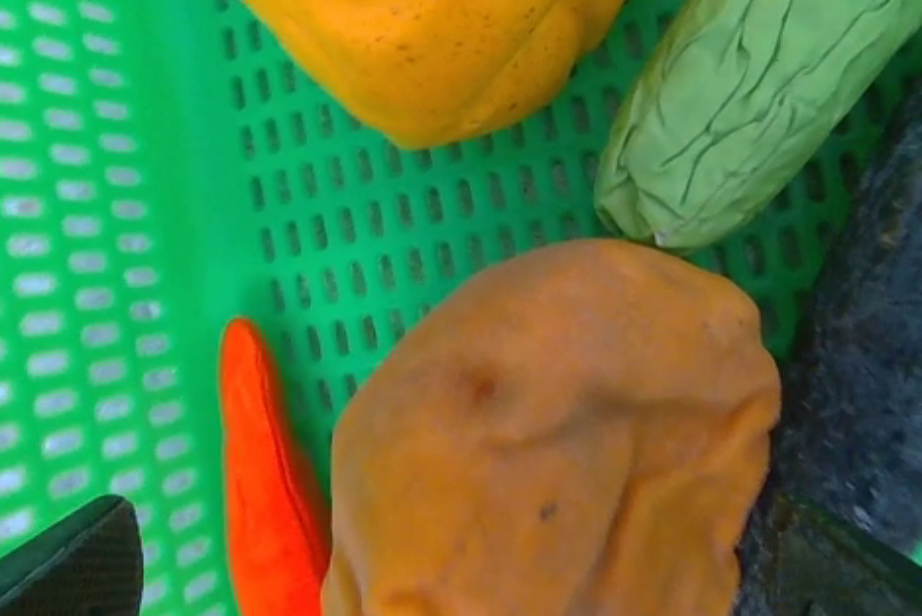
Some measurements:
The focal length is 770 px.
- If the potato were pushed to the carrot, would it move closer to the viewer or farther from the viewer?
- farther
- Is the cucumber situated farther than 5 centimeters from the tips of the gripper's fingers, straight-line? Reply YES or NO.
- YES
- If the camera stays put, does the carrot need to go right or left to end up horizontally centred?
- right
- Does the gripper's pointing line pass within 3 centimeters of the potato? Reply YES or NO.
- YES
